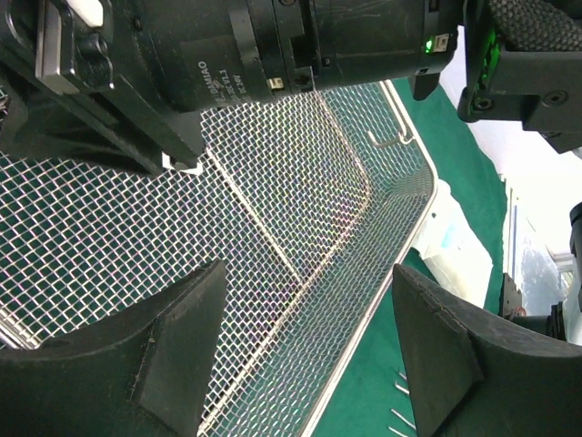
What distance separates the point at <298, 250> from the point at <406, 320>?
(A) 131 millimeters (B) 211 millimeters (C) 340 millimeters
B

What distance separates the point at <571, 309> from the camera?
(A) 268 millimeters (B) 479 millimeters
B

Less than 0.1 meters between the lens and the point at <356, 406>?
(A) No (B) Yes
A

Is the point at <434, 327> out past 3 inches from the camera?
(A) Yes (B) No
A

